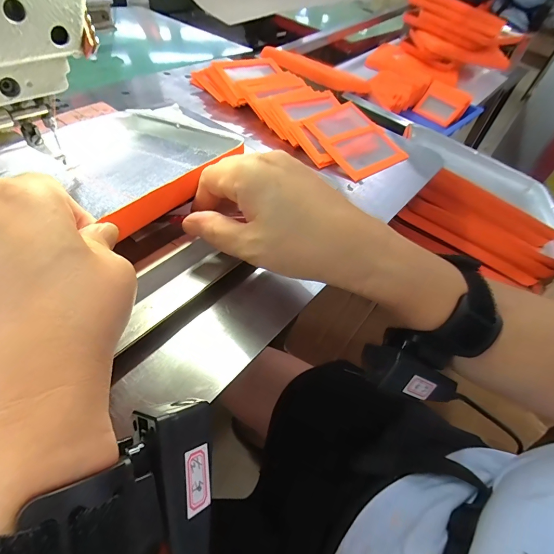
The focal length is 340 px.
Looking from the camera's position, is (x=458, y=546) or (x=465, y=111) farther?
(x=465, y=111)

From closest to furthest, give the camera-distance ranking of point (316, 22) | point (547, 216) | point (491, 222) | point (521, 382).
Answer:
1. point (521, 382)
2. point (491, 222)
3. point (547, 216)
4. point (316, 22)

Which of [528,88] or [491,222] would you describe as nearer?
[491,222]

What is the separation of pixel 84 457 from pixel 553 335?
270mm

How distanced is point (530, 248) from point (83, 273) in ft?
1.936

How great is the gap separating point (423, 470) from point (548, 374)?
134mm

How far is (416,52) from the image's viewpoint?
1071mm

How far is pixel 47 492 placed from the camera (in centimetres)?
9.4

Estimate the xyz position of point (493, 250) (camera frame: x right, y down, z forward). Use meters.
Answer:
(0.340, -0.042, 0.537)

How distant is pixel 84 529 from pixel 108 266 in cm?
9.2

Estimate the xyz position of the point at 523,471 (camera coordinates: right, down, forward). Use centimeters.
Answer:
(17.0, 13.4, 23.5)

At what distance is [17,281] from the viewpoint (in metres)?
0.118

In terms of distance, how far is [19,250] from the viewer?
0.400 feet

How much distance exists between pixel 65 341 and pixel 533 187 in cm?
71.8

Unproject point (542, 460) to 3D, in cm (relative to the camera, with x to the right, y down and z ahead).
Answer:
(18.8, 12.9, 24.1)

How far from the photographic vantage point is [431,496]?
27.1cm

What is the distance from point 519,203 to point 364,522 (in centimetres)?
58.5

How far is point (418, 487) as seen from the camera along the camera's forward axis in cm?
28.3

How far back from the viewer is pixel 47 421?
10.1cm

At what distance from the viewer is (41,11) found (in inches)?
7.60

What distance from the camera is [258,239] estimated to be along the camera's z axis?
0.651 ft

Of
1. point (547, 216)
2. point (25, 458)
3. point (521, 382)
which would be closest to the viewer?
point (25, 458)

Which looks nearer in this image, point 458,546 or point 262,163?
point 262,163
